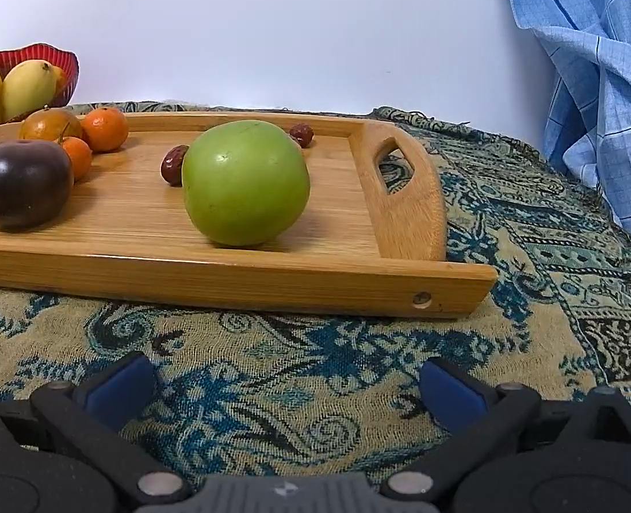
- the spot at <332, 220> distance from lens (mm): 239
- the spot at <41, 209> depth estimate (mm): 202
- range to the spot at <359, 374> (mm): 158
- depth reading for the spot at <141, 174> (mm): 282
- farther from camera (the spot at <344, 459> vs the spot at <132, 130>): spot at <132, 130>
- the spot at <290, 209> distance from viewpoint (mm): 188
